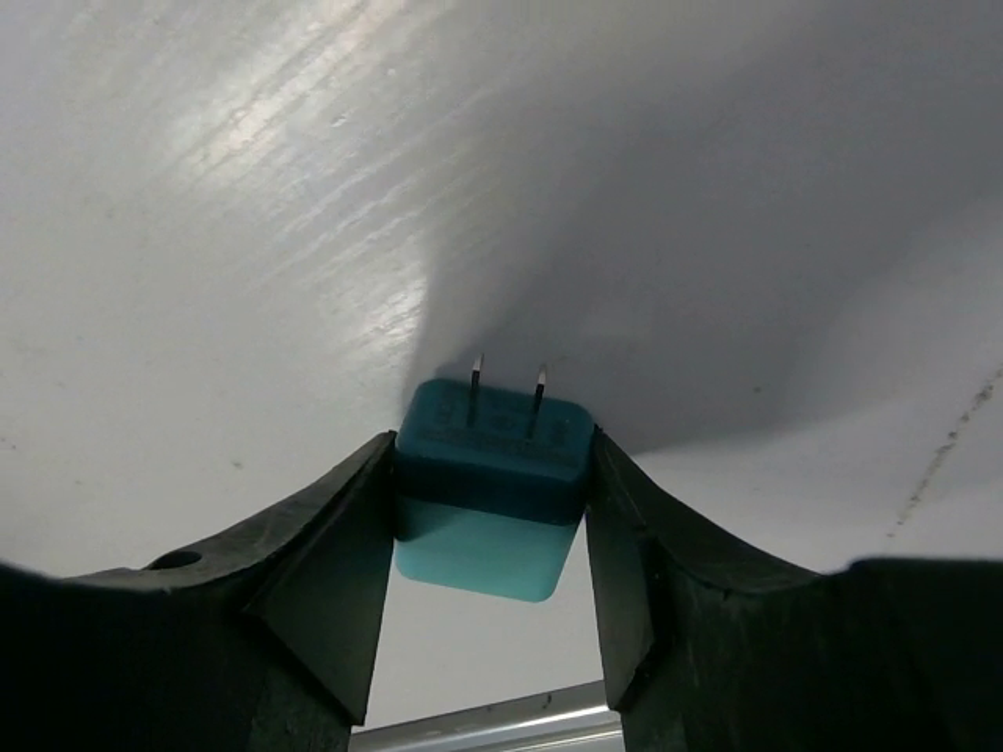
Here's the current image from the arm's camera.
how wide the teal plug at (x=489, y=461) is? About 0.040 metres across.
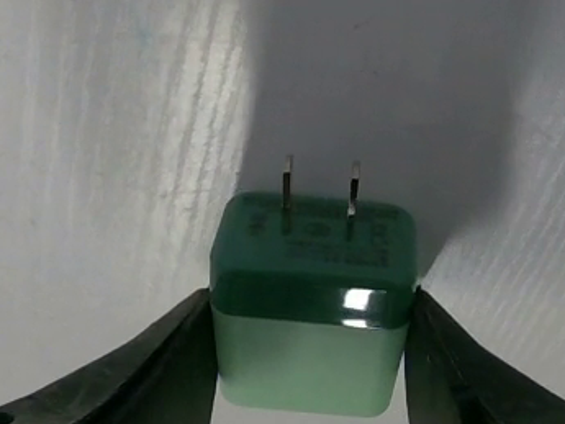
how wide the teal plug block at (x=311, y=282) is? About 0.039 metres across.
